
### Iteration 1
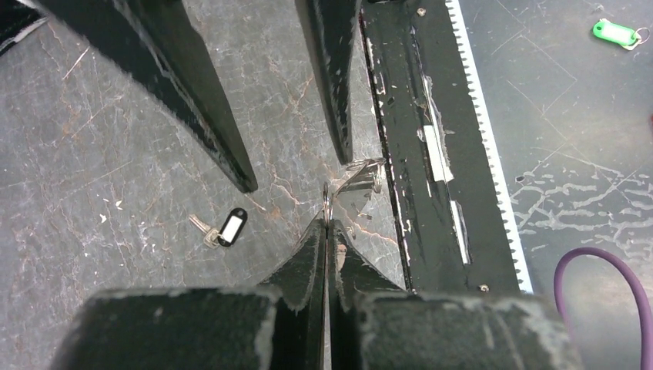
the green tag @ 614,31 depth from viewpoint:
16.0 inches
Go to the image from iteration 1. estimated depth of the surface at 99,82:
17.5 inches

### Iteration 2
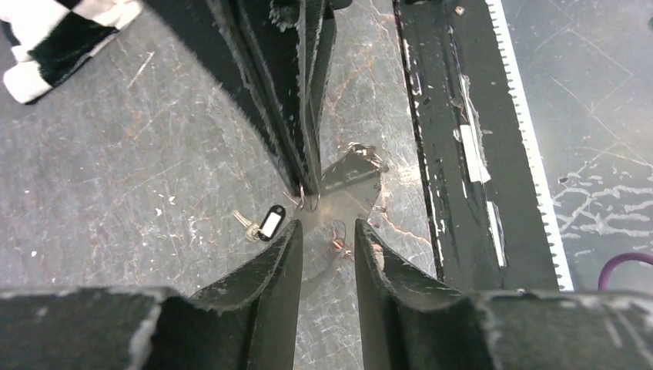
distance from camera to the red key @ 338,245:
15.6 inches

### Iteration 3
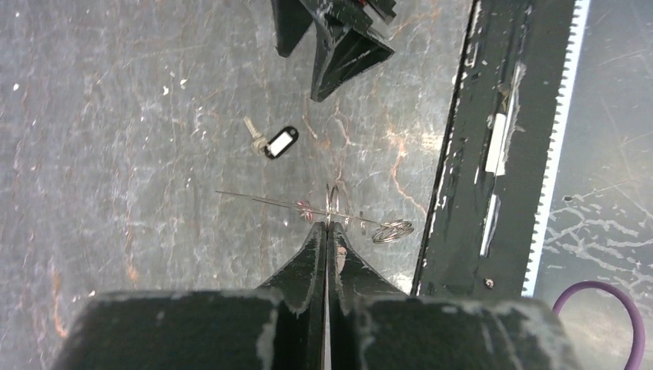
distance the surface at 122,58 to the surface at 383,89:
13.2 inches
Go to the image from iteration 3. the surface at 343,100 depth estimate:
15.8 inches
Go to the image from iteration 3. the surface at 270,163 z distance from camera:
15.8 inches
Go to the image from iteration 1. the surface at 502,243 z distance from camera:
14.4 inches
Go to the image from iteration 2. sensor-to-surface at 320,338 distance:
14.8 inches
